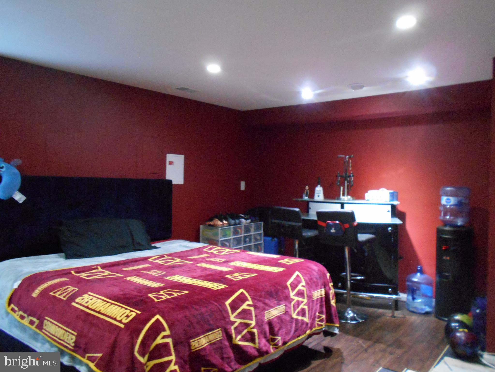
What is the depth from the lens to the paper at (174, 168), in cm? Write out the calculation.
Edge pixels: (175, 154), (174, 184)
Real size across the line of sight ≈ 36.8 cm
Size in the image = sqrt((175 - 174)^2 + (184 - 154)^2) = 30 px
Focal length ≈ 370 px
Distance = focal length * real size / size in the image = 370 * 36.8 / 30 = 453.9 cm
